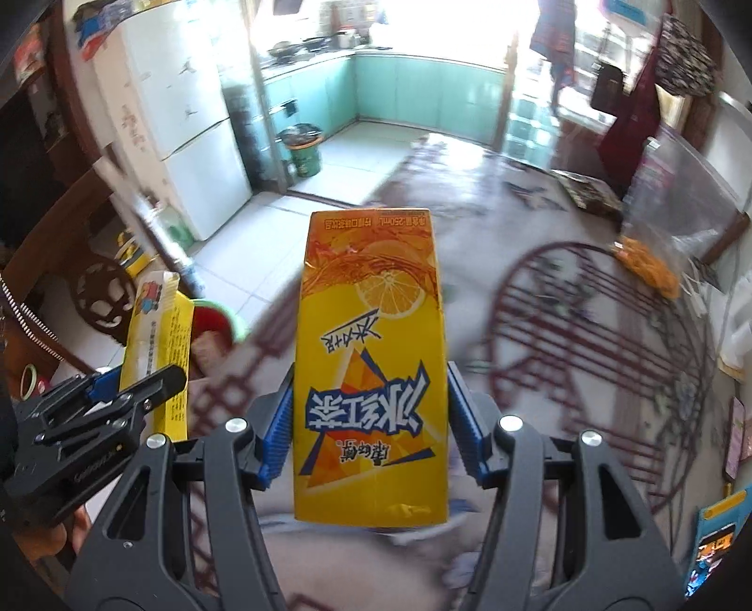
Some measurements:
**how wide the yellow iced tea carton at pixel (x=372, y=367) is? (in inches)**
2.2 inches

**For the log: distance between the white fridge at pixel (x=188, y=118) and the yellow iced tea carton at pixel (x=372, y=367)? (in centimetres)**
164.6 centimetres

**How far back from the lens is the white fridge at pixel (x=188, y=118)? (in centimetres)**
105.3 centimetres

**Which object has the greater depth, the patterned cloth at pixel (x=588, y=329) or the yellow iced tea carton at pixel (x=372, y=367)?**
The patterned cloth

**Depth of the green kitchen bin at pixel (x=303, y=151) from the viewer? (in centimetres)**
172.5 centimetres

